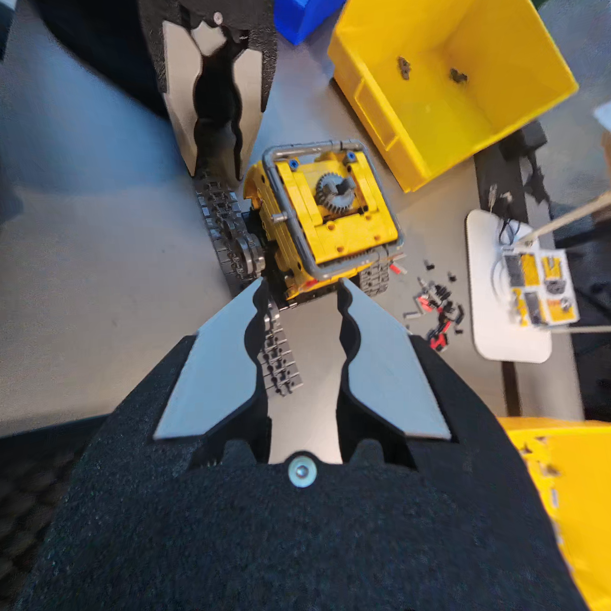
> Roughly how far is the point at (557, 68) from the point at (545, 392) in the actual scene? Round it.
~47 cm
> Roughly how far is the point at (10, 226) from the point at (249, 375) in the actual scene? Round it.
~27 cm
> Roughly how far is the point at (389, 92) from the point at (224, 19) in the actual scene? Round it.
~28 cm
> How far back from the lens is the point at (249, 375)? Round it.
Maybe 8 cm.
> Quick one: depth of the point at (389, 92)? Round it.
38 cm from the camera.
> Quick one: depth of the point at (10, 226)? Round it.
21 cm.
